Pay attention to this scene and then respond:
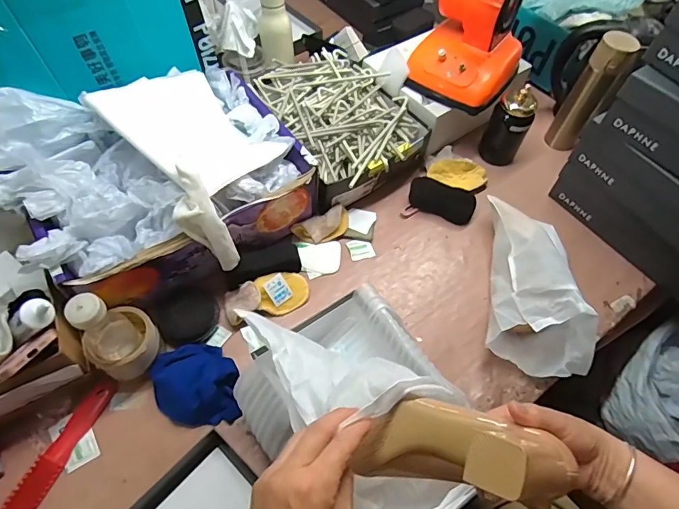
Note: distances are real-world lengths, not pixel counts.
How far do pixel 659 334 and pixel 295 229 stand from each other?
720mm

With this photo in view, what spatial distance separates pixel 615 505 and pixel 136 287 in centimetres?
63.9

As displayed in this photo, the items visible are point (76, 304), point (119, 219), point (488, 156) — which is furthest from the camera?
point (488, 156)

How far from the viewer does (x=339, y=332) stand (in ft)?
2.241

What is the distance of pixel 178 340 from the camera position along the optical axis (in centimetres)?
66.4

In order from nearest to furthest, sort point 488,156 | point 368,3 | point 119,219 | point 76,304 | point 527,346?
point 76,304 < point 119,219 < point 527,346 < point 488,156 < point 368,3

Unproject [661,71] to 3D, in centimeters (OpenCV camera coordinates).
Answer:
(45.9, -26.1, 61.4)

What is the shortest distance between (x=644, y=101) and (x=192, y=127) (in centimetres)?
69.2

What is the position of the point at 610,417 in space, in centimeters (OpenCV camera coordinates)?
(51.6, 31.1, 82.2)

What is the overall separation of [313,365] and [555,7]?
0.974m

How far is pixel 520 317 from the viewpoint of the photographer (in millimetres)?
621

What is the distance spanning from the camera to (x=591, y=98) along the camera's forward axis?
0.842 metres

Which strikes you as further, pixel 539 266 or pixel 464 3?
pixel 464 3

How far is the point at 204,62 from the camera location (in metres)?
0.757

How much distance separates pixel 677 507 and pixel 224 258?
0.569 meters

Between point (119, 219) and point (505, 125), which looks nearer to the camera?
point (119, 219)

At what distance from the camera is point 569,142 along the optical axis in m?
0.927

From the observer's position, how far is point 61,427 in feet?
2.003

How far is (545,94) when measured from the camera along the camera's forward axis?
3.349ft

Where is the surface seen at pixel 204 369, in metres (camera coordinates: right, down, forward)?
(-0.186, 0.159, 0.594)

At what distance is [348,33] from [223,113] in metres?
0.442

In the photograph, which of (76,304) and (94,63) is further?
(94,63)

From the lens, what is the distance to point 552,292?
615mm
